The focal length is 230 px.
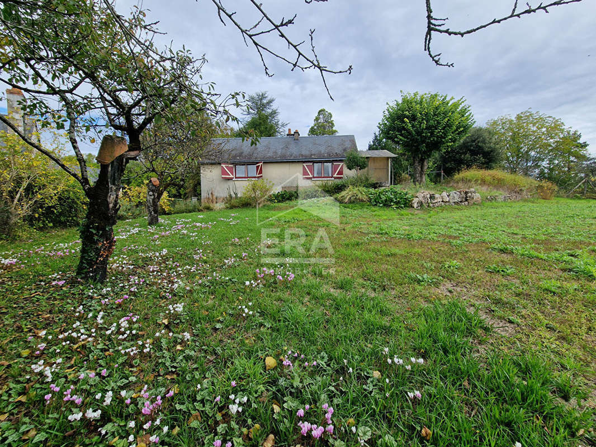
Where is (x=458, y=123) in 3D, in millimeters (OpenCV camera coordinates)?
(8864, -5503, 12438)

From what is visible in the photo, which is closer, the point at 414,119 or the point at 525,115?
the point at 414,119

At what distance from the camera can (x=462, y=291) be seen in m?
2.50

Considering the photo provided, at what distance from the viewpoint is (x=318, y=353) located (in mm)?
1651

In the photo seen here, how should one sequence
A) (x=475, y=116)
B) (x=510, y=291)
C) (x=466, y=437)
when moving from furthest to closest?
(x=475, y=116) → (x=510, y=291) → (x=466, y=437)

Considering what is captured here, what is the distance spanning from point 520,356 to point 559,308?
1.10 metres

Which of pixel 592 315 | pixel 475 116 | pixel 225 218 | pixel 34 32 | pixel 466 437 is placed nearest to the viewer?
pixel 466 437

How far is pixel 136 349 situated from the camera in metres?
1.66

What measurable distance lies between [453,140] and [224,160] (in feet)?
47.6

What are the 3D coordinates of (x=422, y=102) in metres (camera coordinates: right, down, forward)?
(7.00, -6.78, 12.63)

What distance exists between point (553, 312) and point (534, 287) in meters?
0.55

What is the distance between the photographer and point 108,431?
110 cm

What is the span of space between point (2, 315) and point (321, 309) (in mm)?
2811

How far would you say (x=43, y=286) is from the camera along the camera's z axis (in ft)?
8.39

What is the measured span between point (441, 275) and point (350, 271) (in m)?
1.16

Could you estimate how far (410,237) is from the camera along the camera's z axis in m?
4.94

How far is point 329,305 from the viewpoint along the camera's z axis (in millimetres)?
2326

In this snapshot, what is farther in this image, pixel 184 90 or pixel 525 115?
pixel 525 115

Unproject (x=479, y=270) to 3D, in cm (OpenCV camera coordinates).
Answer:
(245, 63, 304)

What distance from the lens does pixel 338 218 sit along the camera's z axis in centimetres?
788

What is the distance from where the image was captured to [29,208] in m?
5.96

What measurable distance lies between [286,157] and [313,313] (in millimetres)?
16537

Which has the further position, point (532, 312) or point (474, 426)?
point (532, 312)
